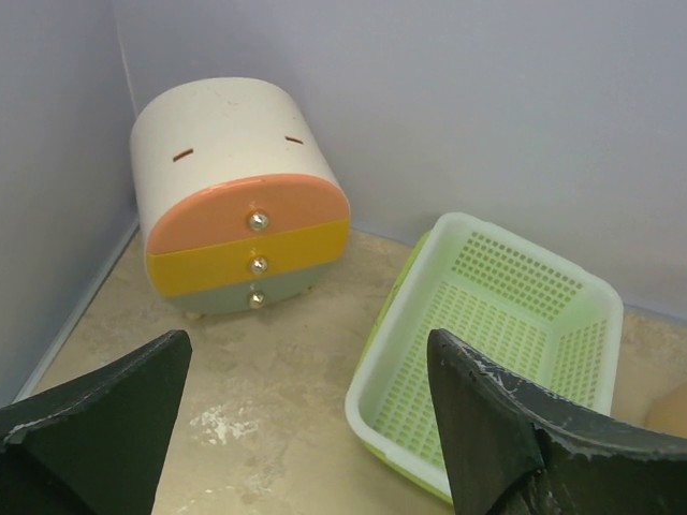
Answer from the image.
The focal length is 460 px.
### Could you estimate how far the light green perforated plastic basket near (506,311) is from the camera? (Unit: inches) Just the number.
27.0

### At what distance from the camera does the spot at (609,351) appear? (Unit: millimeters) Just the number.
560

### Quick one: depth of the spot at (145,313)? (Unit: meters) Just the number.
0.603

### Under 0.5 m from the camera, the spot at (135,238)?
no

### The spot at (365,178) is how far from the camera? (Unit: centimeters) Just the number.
67.0

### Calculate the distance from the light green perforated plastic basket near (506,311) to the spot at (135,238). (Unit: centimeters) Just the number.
55.6

